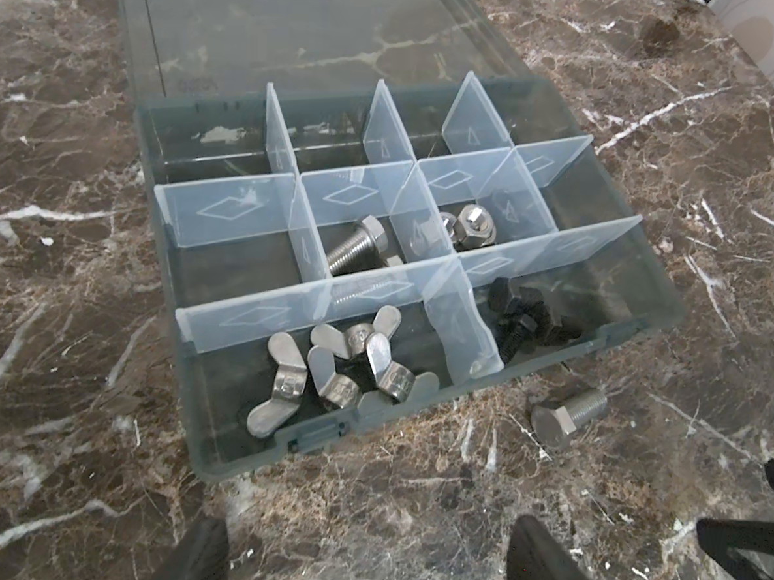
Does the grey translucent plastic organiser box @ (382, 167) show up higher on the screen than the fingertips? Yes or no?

Yes

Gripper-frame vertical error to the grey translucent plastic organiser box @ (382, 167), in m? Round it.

Up 0.03 m

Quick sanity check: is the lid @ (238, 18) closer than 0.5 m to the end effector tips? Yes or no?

Yes

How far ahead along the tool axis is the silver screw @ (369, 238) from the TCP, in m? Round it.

About 0.20 m

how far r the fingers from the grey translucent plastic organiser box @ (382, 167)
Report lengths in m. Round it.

About 0.20 m

